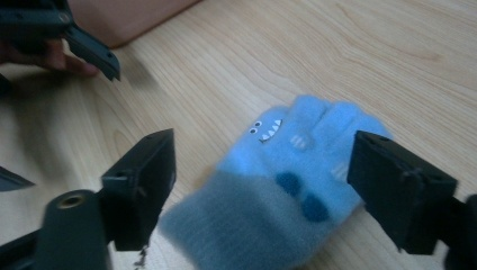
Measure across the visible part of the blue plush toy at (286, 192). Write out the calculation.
Physical size ≈ 7.0 cm
Edge pixels: (236, 144), (329, 233)
Size in pixels = √((329 - 236)² + (233 - 144)²) = 129 px
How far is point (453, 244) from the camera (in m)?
0.06
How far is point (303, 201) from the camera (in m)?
0.12
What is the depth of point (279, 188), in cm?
13.0
